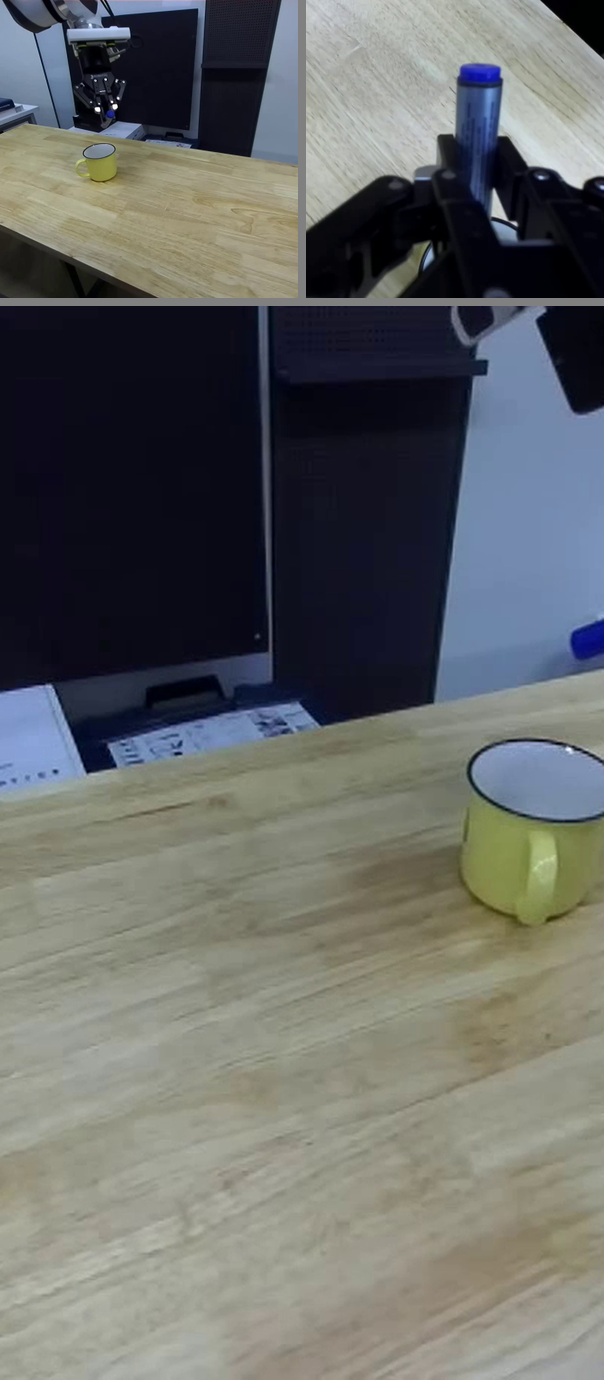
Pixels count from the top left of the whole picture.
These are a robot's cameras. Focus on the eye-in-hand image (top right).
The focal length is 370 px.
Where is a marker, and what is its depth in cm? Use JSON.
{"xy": [479, 109], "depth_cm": 15.0}
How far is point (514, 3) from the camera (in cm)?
42.0
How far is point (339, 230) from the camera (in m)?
0.098
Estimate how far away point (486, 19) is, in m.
0.413
